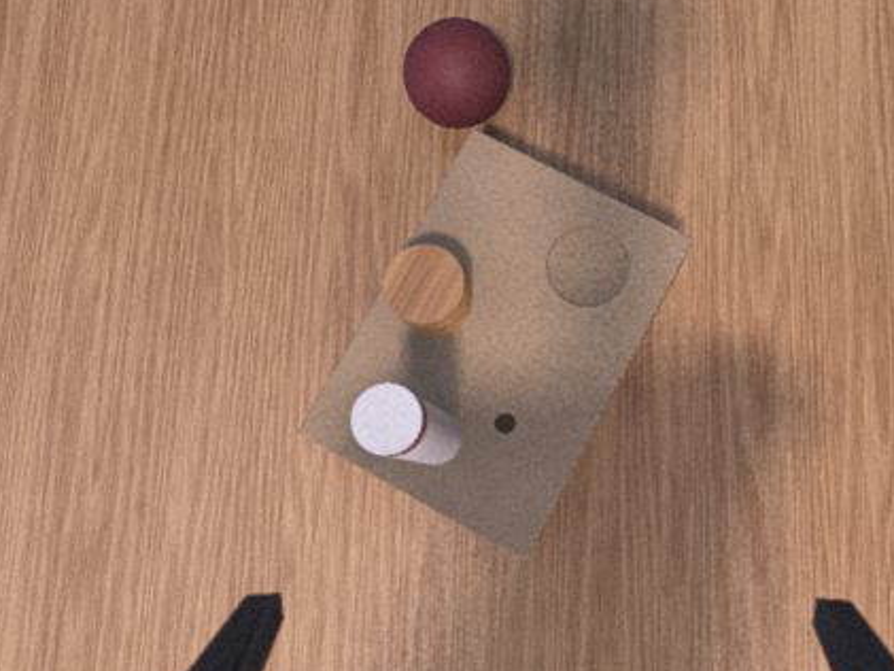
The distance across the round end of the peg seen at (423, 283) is 2 cm.
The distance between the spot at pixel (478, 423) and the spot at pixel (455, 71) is 12 cm.
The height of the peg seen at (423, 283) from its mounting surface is 2 cm.
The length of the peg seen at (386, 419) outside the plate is 7 cm.
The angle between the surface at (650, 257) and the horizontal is 0°.
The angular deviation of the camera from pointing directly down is 13°.
